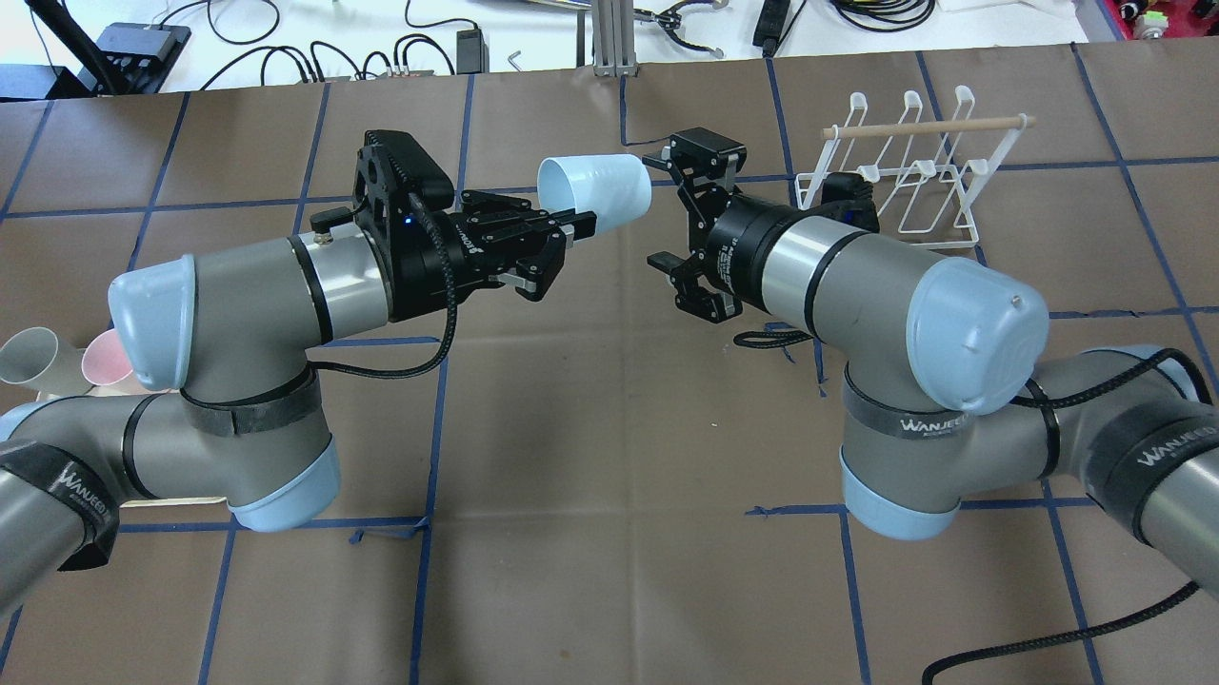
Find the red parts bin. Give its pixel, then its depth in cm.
(1185, 18), 114.3 cm
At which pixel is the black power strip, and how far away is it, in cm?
(770, 19), 119.8 cm
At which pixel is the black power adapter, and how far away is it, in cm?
(471, 52), 120.2 cm
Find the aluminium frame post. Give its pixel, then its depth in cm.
(612, 42), 100.6 cm
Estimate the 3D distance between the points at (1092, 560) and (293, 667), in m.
0.897
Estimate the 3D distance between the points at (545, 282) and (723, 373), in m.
0.409
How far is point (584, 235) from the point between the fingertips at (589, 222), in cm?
1.8
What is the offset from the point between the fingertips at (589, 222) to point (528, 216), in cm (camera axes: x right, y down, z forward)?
-4.9, 0.0, -2.8
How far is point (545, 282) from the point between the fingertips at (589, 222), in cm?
9.0
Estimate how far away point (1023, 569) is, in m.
0.741
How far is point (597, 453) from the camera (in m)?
0.821
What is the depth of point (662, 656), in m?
0.720
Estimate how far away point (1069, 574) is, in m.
0.736
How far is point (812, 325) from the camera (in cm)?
41.5
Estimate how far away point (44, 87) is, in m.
1.167
